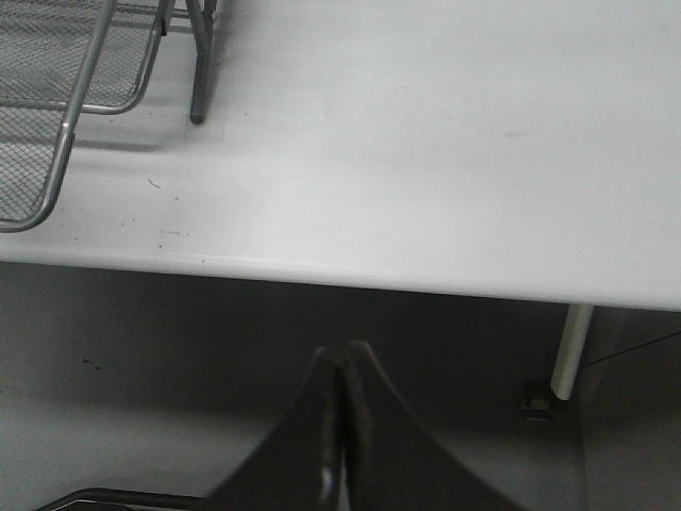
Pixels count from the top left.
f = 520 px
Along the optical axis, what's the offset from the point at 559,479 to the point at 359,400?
approximately -90.1 cm
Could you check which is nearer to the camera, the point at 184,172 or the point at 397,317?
the point at 184,172
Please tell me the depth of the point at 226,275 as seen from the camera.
approximately 36.6 cm
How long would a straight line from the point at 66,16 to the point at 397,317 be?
approximately 83.0 cm
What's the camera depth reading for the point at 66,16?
approximately 42.7 cm
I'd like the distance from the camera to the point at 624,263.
approximately 36.7 cm
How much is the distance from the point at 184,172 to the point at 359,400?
approximately 33.1 cm
